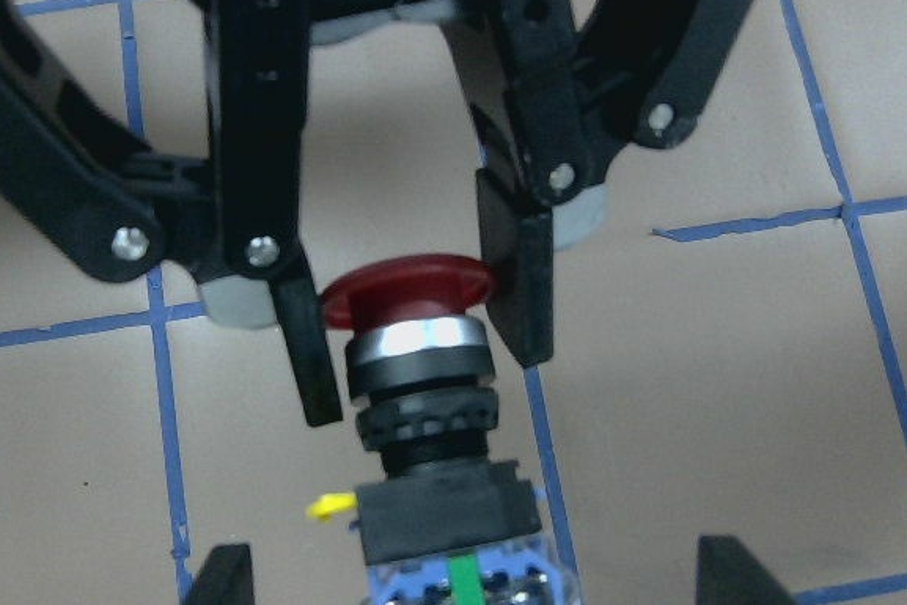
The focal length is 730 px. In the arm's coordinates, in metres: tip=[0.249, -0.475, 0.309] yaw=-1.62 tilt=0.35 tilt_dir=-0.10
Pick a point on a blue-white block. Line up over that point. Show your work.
Blue-white block: at (464, 604)
Spot straight below the gripper: (470, 557)
Gap right in the image ~ -0.004 m
Gap up in the image ~ -0.004 m
Image right, in the arm's axes = (cos(yaw), sin(yaw)) = (cos(-1.62), sin(-1.62)) = (-0.049, -0.999)
Image up, in the arm's axes = (-sin(yaw), cos(yaw)) = (0.999, -0.049)
Move = gap right * image right + gap up * image up = -0.004 * (-0.049, -0.999) + (-0.004) * (0.999, -0.049) = (-0.004, 0.004) m
Goal = tip + move = (0.249, -0.475) + (-0.004, 0.004) = (0.245, -0.471) m
Distance to move = sqrt((-0.004)**2 + 0.004**2) = 0.006 m
Lined up before the move (within 0.02 m)? 0.006 < 0.02, so yes
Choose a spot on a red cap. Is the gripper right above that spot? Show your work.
Red cap: at (406, 286)
Spot straight below the gripper: (470, 557)
Gap right in the image ~ -0.013 m
Gap up in the image ~ 0.052 m
Image right, in the arm's axes = (cos(yaw), sin(yaw)) = (cos(-1.62), sin(-1.62)) = (-0.049, -0.999)
Image up, in the arm's axes = (-sin(yaw), cos(yaw)) = (0.999, -0.049)
Move = gap right * image right + gap up * image up = -0.013 * (-0.049, -0.999) + 0.052 * (0.999, -0.049) = (0.053, 0.010) m
Goal = tip + move = (0.249, -0.475) + (0.053, 0.010) = (0.302, -0.465) m
Distance to move = sqrt(0.053**2 + 0.010**2) = 0.054 m
Lined up (within 0.02 m)? 0.054 >= 0.02, so no
